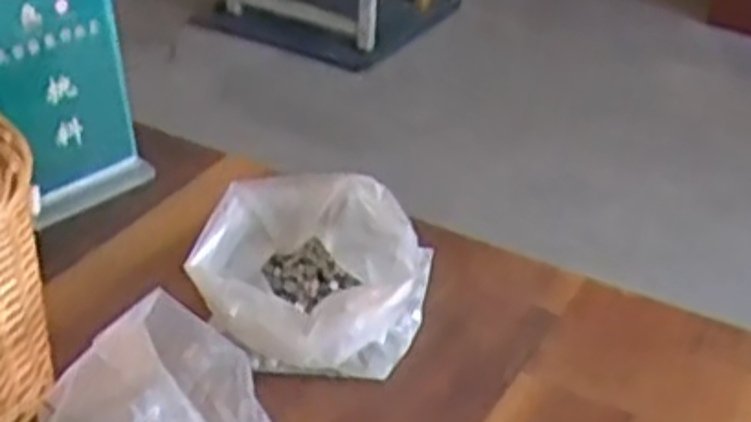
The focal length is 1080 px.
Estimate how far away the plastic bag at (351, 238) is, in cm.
64.5
